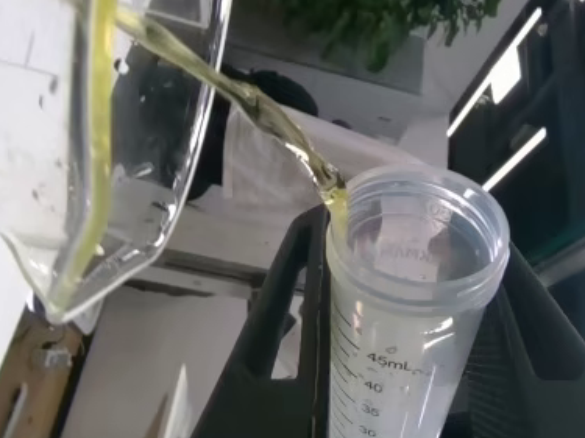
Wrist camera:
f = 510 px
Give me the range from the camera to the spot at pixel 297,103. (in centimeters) 249.3 cm
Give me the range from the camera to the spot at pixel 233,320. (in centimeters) 327.2 cm
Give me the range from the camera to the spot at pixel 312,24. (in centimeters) 302.8 cm
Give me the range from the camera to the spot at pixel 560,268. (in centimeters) 367.4 cm
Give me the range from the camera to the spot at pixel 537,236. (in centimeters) 412.2 cm
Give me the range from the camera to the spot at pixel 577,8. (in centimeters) 439.3 cm
